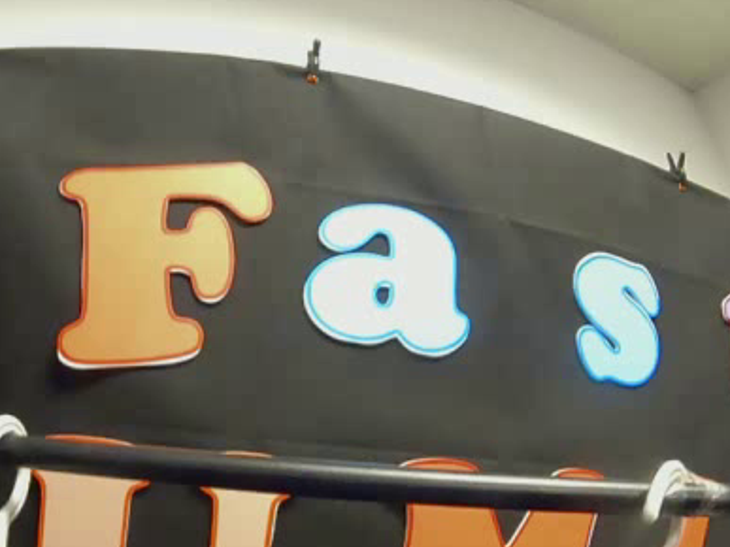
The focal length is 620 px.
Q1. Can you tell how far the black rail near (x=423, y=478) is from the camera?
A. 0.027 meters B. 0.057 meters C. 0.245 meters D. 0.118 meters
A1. C

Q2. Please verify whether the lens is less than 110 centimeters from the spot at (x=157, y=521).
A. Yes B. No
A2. A

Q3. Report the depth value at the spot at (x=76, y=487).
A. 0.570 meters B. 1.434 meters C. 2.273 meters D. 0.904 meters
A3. A

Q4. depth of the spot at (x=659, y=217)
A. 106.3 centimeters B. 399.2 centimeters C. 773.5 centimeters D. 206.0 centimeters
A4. A

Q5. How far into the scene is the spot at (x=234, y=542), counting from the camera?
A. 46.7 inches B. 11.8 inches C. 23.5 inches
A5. C

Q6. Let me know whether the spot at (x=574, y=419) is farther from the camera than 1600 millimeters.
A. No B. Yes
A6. A

